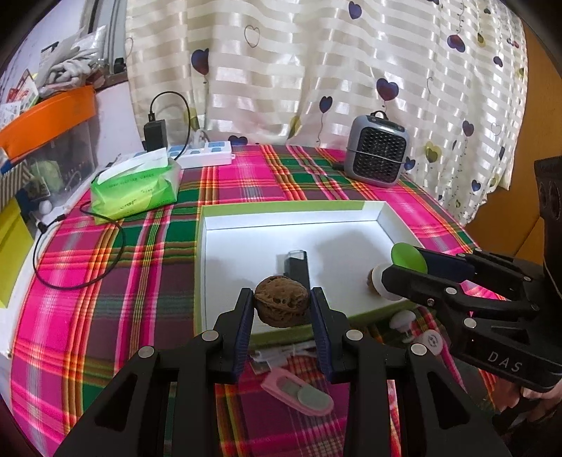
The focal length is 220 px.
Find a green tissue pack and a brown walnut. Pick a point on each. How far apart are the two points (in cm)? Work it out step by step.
Green tissue pack: at (135, 188), depth ≈ 24.6 cm
Brown walnut: at (282, 305), depth ≈ 10.7 cm
Offset across the image ≈ 22.7 cm
Depth offset = 24.6 - 10.7 = 13.9 cm
Straight-line distance = √(offset across the image² + depth offset²) = √(22.7² + 13.9²) = 26.6 cm
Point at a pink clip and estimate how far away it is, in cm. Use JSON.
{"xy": [299, 390], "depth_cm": 11.6}
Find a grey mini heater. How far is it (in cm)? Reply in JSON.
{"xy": [378, 156], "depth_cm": 35.2}
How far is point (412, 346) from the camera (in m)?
0.07
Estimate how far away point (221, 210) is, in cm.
23.1
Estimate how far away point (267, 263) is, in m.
0.22
